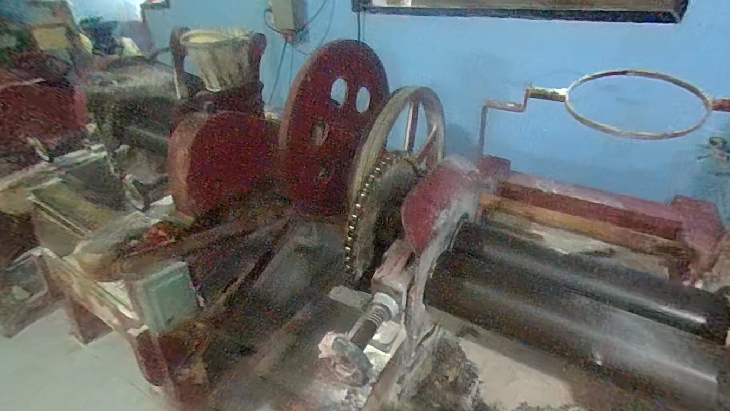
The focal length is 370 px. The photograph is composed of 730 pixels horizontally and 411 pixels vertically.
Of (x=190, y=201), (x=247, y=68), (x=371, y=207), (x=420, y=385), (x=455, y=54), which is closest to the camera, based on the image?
(x=371, y=207)

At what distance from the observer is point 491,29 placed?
6.006 ft

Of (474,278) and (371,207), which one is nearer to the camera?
(371,207)

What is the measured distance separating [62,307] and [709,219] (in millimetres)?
2903

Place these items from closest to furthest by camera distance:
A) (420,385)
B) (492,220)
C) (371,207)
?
(371,207)
(420,385)
(492,220)

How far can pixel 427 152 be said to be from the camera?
1.428 meters

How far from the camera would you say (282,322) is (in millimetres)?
1729

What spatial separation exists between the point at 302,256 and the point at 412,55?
1215 millimetres

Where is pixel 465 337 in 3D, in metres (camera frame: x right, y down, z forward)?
(0.307, 0.405, 1.141)

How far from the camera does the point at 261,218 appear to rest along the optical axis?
1489mm

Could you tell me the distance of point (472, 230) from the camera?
4.474ft

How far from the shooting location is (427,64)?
2007 millimetres

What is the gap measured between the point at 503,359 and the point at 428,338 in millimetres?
219

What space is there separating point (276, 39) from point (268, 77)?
0.811ft

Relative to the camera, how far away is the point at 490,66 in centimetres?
186.9

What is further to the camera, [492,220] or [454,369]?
[492,220]

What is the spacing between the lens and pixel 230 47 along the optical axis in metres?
1.480

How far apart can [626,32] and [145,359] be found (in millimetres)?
2231

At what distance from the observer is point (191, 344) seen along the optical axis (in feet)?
4.630

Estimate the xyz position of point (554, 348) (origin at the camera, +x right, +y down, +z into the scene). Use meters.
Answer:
(0.557, 0.423, 1.096)

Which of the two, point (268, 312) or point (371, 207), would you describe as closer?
point (371, 207)

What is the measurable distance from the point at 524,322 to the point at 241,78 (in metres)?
1.417

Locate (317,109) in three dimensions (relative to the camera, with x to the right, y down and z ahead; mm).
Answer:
(-180, -362, 1399)
